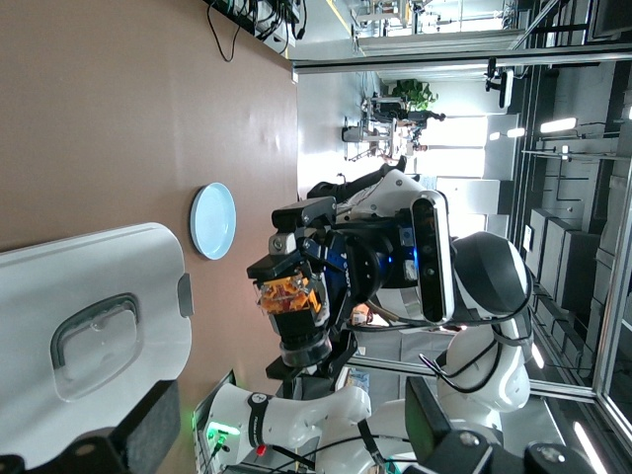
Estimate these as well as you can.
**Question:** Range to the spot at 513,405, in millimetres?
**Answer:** Its depth is about 609 mm.

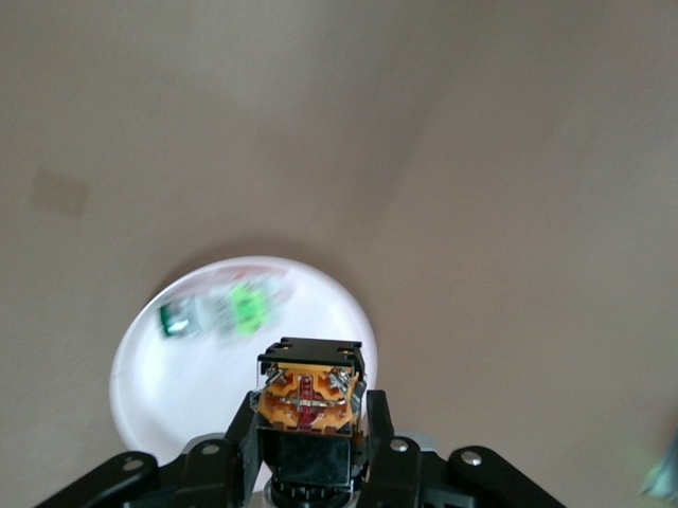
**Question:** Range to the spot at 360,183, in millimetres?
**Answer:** Its depth is about 304 mm.

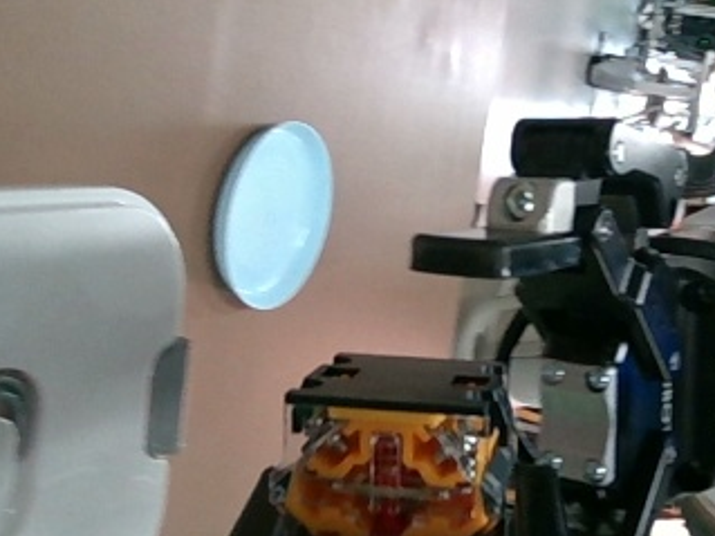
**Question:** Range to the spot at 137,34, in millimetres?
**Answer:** Its depth is about 648 mm.

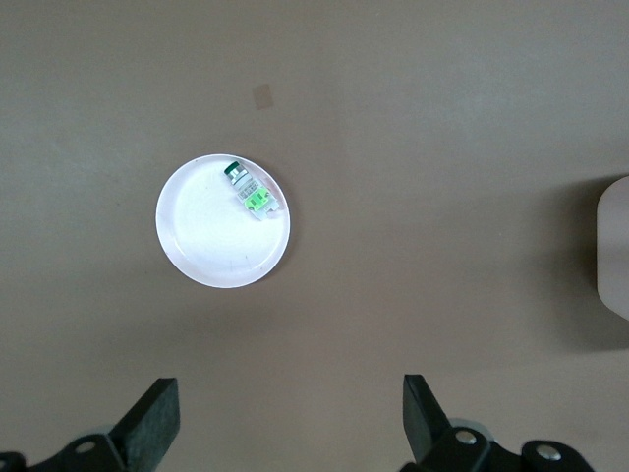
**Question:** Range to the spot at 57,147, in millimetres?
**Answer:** Its depth is about 528 mm.

